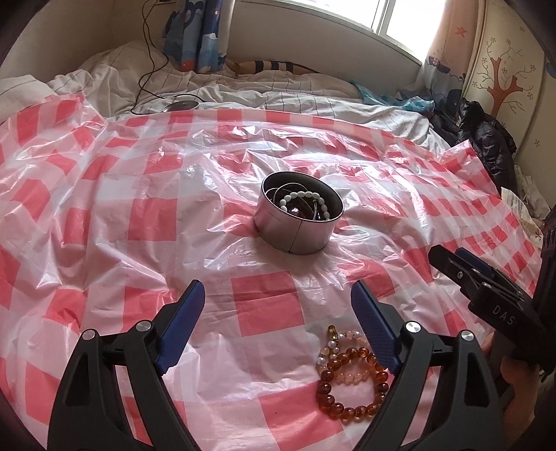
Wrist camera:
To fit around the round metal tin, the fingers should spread 8.7 cm.
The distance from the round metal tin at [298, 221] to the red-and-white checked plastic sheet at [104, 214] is 21.9 cm.
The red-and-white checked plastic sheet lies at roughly 18.8 cm from the camera.
